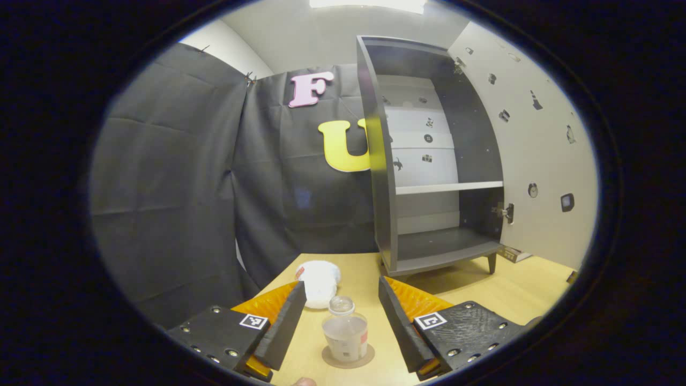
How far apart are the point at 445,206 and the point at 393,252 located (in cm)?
40.4

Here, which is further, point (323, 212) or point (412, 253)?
point (323, 212)

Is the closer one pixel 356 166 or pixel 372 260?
pixel 372 260

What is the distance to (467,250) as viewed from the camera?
1.169 feet

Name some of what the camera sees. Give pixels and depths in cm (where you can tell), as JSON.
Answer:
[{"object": "coaster", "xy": [370, 354]}, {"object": "bottle", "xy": [345, 335]}, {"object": "cabinet", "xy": [428, 160], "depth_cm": 61.8}]

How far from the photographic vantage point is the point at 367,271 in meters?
0.600

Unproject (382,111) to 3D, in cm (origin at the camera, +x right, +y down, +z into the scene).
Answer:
(9.2, -21.7, 34.1)

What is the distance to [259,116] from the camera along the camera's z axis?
33.57 inches

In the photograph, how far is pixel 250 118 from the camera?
840mm

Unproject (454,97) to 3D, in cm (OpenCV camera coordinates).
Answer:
(46.6, -46.1, 47.8)

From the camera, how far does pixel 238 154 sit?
0.824m

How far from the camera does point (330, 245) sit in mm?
835

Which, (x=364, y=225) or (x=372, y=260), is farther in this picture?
(x=364, y=225)

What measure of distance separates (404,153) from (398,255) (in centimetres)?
43.9

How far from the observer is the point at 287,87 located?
870 mm

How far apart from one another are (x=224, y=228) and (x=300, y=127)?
72.3 centimetres

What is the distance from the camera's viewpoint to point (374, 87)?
0.338 meters

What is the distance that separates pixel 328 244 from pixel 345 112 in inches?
31.83
